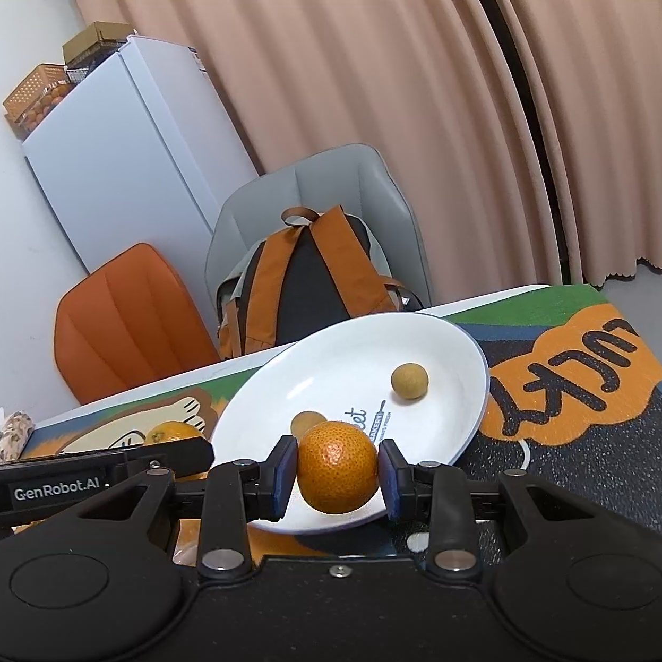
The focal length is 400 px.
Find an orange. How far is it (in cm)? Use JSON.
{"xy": [335, 473], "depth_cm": 12.8}
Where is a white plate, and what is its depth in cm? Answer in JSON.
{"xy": [335, 372], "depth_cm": 33.4}
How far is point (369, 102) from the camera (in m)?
1.13
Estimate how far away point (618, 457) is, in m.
0.18
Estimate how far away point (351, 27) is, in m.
0.98
